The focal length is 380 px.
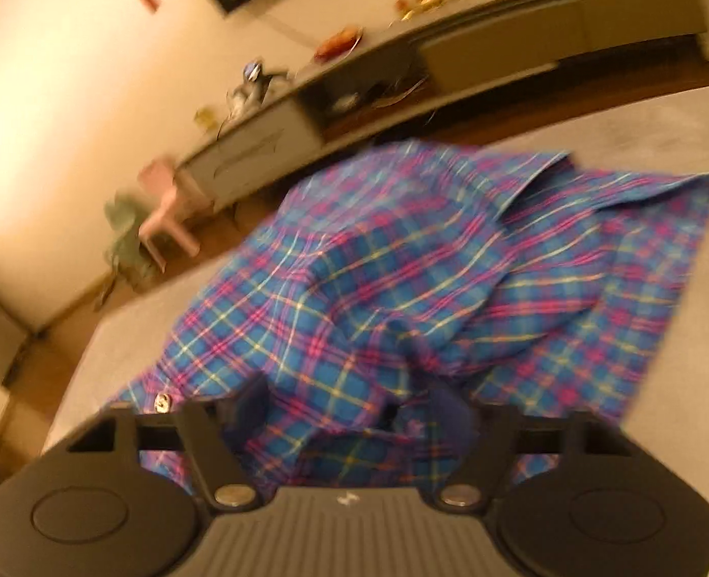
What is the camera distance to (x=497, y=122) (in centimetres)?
116.3

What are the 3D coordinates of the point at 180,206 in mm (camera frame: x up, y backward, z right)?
(454, -1885, -944)

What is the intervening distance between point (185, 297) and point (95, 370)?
0.839 feet

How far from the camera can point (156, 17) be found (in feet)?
3.935

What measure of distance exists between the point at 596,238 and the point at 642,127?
7.32 inches

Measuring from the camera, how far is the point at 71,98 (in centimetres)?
147.1

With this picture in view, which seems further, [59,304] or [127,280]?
[59,304]

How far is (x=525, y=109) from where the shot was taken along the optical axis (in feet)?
3.707

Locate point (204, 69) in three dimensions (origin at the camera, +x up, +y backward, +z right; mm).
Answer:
(995, -1414, -675)

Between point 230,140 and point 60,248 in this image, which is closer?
point 230,140

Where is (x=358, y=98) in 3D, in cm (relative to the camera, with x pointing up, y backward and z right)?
(71.9, -130.9, 1.6)

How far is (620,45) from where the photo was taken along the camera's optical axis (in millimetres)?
818

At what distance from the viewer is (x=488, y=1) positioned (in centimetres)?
88.8

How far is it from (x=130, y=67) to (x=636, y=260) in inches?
80.17

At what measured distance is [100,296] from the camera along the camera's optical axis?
2452 millimetres

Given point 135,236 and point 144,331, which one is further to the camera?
point 135,236

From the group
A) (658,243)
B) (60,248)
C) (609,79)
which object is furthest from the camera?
(60,248)

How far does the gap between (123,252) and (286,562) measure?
2.315 meters

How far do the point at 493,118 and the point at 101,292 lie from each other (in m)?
2.861

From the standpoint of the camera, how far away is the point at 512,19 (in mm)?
873

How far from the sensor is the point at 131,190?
6.390ft

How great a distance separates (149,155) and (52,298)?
2.390 metres

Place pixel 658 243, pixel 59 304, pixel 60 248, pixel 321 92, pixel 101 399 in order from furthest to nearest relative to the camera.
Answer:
pixel 59 304 > pixel 60 248 > pixel 321 92 > pixel 101 399 > pixel 658 243
